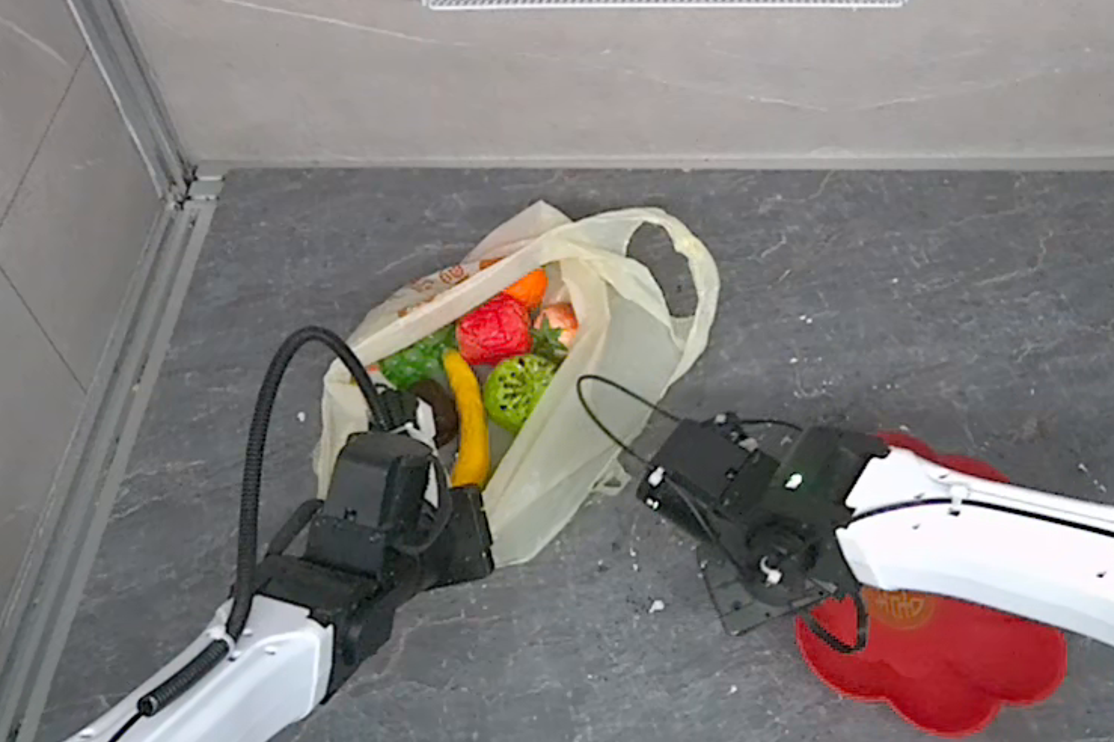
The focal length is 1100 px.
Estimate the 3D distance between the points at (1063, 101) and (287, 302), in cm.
85.2
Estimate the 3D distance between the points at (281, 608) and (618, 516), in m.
0.394
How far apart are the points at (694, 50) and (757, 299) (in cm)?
26.7
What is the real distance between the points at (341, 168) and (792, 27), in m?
0.521
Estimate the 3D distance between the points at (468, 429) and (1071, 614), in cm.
59.2
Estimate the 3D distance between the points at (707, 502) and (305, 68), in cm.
72.1
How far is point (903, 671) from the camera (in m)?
0.855
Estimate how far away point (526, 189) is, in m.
1.213
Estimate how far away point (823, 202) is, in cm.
120.1
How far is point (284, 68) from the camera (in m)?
1.156
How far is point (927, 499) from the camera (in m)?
0.567
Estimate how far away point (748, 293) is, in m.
1.123
